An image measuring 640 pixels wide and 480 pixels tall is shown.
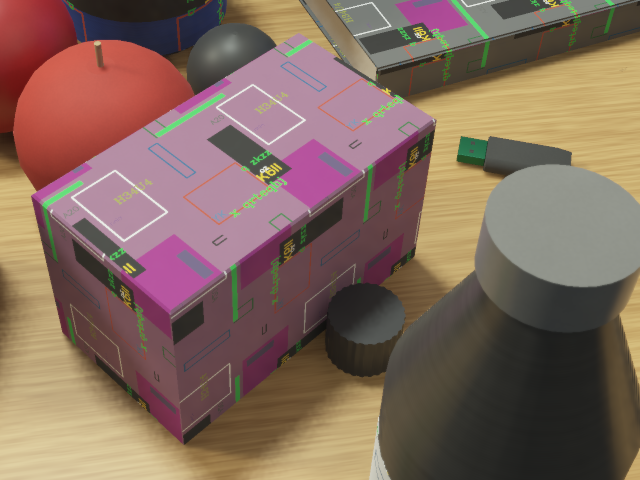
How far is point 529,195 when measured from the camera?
198 millimetres

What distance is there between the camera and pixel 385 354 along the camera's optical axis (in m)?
0.383

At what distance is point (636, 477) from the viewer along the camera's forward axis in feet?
1.204

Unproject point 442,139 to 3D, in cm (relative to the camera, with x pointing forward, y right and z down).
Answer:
(47.6, 5.4, -4.4)

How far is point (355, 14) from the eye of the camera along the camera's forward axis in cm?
49.9

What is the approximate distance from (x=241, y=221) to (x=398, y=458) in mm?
126

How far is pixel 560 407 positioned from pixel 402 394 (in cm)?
3.5

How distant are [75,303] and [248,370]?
0.209ft

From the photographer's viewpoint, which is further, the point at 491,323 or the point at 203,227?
the point at 203,227

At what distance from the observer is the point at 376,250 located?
0.397m

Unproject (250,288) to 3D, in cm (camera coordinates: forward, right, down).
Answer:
(34.1, -2.2, 1.5)

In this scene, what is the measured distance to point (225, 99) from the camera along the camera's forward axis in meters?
0.376

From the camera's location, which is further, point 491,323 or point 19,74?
point 19,74

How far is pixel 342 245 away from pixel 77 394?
10.8 centimetres

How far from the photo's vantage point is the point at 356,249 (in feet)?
1.259

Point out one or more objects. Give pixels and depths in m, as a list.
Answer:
- plug (509,154): 0.459 m

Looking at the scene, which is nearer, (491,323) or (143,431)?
(491,323)

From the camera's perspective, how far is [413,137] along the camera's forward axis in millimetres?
368
